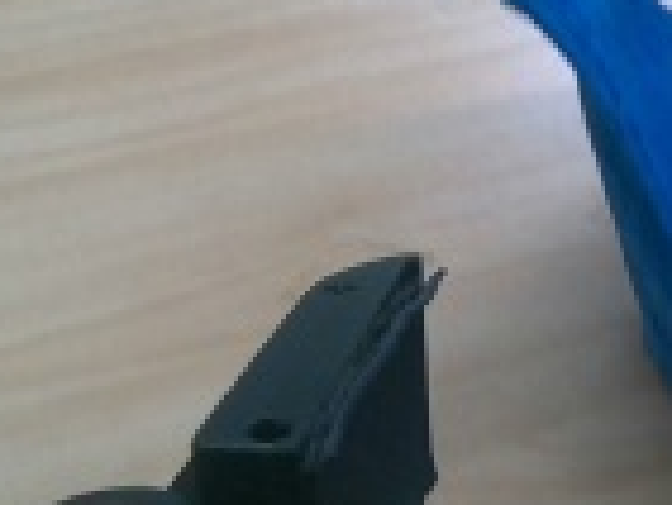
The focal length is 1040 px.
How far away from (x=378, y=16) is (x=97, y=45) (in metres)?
0.070

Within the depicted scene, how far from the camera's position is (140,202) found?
0.239m

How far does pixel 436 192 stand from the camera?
9.35 inches

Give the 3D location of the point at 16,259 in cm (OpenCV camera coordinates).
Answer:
(-6.1, 0.2, 22.8)

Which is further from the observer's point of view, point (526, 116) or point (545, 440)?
point (526, 116)

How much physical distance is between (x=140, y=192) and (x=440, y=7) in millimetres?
100

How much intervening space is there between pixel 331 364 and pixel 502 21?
21.7 centimetres

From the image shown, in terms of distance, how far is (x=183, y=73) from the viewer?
268mm

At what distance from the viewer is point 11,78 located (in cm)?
26.7

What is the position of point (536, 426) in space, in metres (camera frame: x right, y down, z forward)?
(0.038, 0.033, 0.194)

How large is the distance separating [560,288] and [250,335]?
0.209ft

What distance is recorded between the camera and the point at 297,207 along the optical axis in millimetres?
236

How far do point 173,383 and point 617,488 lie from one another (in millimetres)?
85

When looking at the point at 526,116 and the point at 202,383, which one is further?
the point at 526,116

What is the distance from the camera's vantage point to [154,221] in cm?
23.4

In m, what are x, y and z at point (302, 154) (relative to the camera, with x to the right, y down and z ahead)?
(-0.006, -0.022, 0.248)

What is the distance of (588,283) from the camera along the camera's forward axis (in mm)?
217

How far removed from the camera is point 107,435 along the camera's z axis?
19.9 cm

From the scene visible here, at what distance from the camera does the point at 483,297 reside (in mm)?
216

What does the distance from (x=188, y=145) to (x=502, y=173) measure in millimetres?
72
